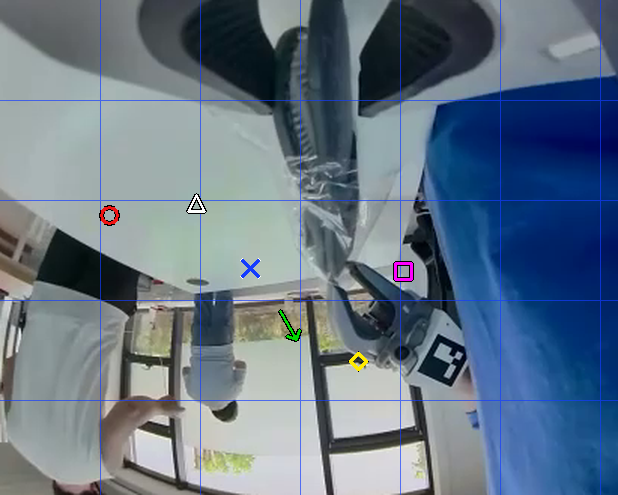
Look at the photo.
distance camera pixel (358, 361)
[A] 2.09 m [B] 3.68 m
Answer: A
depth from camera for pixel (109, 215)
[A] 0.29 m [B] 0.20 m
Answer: A
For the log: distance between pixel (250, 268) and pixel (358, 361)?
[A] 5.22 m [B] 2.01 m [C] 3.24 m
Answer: B
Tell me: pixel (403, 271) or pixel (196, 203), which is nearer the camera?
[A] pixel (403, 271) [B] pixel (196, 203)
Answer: B
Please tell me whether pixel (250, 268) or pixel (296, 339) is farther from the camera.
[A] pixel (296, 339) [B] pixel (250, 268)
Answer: A
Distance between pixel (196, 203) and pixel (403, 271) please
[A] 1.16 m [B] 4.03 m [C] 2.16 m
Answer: C
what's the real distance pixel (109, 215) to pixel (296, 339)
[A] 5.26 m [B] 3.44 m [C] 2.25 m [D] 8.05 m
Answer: C
